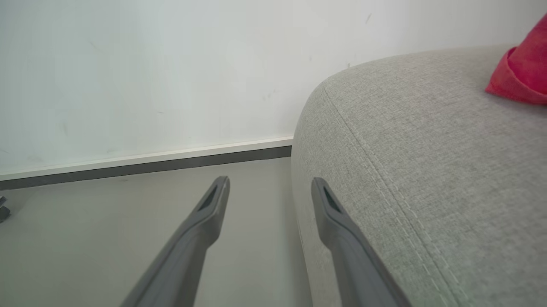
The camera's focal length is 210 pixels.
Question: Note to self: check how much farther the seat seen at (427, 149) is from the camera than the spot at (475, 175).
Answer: about 2.3cm

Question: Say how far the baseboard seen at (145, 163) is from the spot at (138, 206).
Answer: about 15.6cm

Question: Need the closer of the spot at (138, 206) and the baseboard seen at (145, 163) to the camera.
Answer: the spot at (138, 206)

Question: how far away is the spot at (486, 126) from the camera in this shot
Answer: about 12.4cm

